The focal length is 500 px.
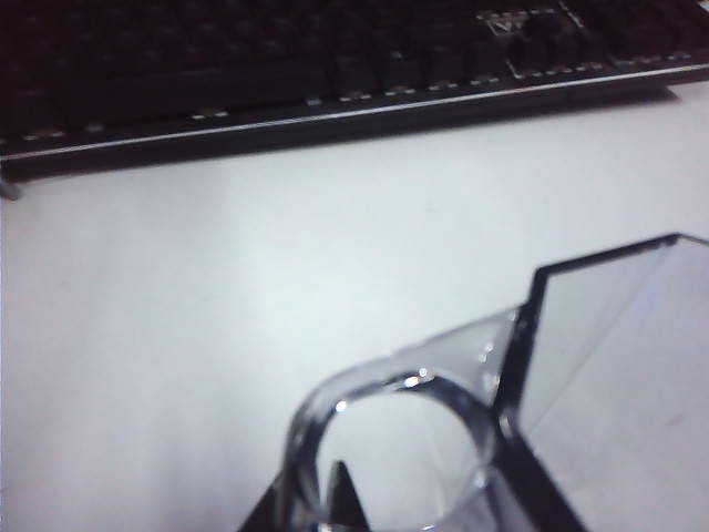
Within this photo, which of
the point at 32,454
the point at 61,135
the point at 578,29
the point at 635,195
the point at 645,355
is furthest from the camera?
the point at 578,29

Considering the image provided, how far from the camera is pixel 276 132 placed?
0.249 m

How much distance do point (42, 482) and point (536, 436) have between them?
159 millimetres

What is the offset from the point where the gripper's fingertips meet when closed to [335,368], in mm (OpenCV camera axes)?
(-1, -1, 88)

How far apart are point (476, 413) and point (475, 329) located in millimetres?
35

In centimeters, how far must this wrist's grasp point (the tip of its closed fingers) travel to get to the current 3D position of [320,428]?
7.7

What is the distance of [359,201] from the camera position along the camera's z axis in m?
0.242

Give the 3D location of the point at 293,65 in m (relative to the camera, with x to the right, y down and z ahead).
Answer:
(-0.034, -0.097, 0.243)

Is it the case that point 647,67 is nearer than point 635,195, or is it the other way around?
point 635,195

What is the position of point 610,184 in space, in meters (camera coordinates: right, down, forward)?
(0.129, -0.043, 0.263)

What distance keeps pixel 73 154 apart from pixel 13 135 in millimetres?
24

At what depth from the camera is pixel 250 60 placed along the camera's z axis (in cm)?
24.4

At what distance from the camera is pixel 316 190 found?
24.4 centimetres

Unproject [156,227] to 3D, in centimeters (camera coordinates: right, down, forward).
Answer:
(-9.1, -1.7, 22.0)

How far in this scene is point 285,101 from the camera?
244 millimetres

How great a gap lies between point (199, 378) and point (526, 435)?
116 millimetres

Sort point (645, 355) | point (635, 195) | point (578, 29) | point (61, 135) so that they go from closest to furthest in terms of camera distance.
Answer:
1. point (645, 355)
2. point (61, 135)
3. point (635, 195)
4. point (578, 29)

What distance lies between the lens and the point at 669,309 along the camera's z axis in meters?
0.219

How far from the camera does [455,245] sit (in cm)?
22.7

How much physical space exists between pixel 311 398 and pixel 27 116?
0.174 meters

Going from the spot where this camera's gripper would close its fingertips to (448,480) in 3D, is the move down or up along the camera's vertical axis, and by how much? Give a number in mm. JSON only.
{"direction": "down", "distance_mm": 31}

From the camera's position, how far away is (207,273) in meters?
0.207

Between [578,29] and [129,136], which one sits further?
[578,29]

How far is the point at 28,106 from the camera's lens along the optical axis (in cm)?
21.7

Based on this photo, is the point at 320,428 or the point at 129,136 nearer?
the point at 320,428

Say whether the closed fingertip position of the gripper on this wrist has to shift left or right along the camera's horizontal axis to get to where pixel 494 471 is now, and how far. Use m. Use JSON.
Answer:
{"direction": "right", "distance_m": 0.052}

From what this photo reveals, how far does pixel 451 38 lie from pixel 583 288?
147mm
